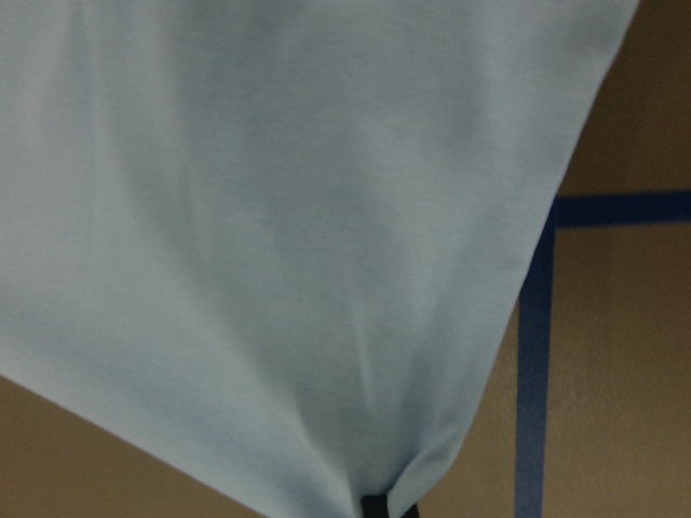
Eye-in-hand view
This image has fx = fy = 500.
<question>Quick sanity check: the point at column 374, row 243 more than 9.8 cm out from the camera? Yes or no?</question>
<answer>Yes.</answer>
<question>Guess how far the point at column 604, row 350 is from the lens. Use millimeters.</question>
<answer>Approx. 163 mm.</answer>
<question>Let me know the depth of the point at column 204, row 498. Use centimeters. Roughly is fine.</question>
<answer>Approx. 20 cm.</answer>
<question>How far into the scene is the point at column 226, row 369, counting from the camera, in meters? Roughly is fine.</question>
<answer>Approx. 0.17 m.</answer>
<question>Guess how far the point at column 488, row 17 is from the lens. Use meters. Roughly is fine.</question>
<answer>Approx. 0.14 m.</answer>
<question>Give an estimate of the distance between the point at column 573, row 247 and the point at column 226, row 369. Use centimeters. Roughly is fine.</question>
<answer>Approx. 12 cm.</answer>
